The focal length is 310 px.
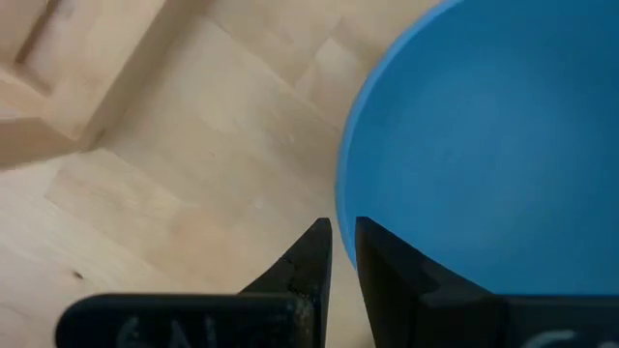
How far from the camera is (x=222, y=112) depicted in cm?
17.9

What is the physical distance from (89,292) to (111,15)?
0.558ft

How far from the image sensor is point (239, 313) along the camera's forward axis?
3.4 centimetres

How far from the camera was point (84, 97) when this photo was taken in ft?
0.483

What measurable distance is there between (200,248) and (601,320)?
0.195 metres

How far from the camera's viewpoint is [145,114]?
177 mm

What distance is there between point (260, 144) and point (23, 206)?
15.0cm

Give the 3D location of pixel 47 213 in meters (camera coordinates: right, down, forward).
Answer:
(-0.161, 0.023, 0.188)

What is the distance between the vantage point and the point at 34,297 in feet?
0.658

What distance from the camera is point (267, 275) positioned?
0.065 meters

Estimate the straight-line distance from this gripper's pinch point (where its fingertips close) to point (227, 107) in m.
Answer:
0.107

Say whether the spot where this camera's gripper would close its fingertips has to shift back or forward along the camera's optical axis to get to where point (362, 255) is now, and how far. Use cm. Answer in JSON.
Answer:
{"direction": "back", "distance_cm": 1.9}

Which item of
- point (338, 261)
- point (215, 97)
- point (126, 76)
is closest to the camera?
point (126, 76)

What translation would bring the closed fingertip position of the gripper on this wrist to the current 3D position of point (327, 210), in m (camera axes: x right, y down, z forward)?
(0.000, 0.003, 0.085)

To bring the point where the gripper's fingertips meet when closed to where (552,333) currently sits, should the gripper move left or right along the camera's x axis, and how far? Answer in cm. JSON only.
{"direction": "right", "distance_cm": 1.6}

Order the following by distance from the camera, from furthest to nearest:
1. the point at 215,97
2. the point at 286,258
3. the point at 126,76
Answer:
the point at 215,97 > the point at 126,76 > the point at 286,258

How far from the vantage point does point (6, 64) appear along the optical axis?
6.22 inches

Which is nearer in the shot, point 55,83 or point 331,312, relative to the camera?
point 55,83

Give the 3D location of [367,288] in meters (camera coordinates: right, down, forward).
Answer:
(0.016, 0.032, 0.088)

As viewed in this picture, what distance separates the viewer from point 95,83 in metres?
0.146

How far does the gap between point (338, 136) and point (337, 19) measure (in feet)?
0.210

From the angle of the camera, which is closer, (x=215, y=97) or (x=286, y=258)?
(x=286, y=258)

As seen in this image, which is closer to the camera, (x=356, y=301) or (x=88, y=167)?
(x=88, y=167)

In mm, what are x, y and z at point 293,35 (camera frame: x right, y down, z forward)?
(-10, -77, 171)

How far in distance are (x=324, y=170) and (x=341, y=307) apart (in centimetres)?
9.6

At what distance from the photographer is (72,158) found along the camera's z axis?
7.15 inches

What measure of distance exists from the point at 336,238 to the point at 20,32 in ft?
0.683
